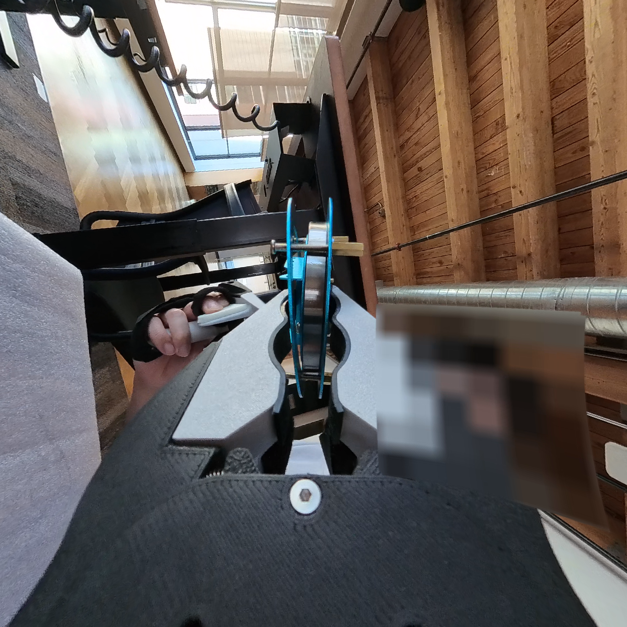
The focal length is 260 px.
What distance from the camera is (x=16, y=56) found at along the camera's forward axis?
4.228ft

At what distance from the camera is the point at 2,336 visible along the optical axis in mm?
177

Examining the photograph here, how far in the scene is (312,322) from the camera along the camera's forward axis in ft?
0.39

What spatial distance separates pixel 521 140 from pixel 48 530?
299.9cm

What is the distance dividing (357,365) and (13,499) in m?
0.24

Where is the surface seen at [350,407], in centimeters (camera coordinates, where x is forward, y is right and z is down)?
(7.1, 1.0, 2.5)

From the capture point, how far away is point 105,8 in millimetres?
1318

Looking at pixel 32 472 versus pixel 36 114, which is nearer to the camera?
pixel 32 472

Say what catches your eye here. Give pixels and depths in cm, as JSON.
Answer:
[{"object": "brass standoff", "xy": [347, 247], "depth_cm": 12.4}, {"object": "white foam mat", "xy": [34, 339], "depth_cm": 20.3}]

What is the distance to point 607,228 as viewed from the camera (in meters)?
1.69

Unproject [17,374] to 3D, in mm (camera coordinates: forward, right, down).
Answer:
(183, -206, 43)

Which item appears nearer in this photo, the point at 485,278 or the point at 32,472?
the point at 32,472

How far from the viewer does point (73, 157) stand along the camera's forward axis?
168.1cm

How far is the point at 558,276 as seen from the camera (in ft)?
7.33

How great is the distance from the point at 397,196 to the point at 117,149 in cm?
340.8

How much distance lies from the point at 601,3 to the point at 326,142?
232.7 centimetres

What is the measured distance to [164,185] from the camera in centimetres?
408.3
